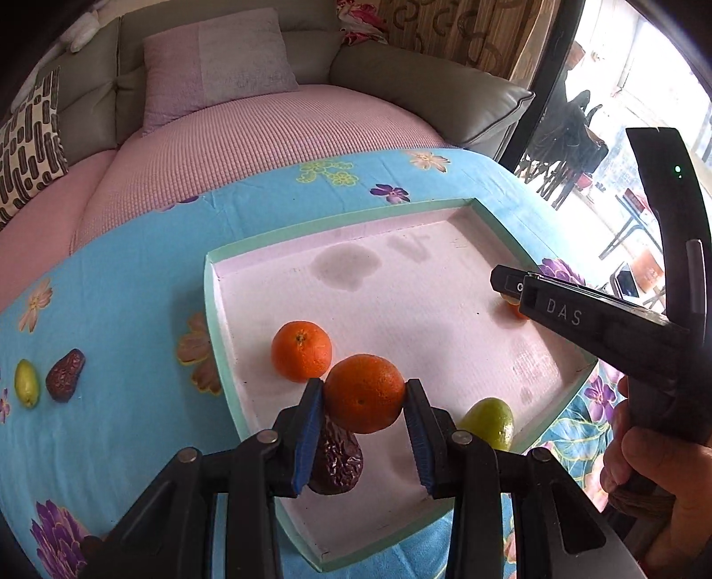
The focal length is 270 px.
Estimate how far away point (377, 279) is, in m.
0.234
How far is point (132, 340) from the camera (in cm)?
17.0
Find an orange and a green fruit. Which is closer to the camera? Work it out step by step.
Orange: pixel (364, 389), depth ≈ 10.7 cm
Green fruit: pixel (490, 421), depth ≈ 14.7 cm
Depths: 10.7 < 14.7
Closer: orange
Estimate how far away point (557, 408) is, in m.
0.172
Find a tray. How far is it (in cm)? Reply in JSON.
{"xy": [396, 280], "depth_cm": 23.6}
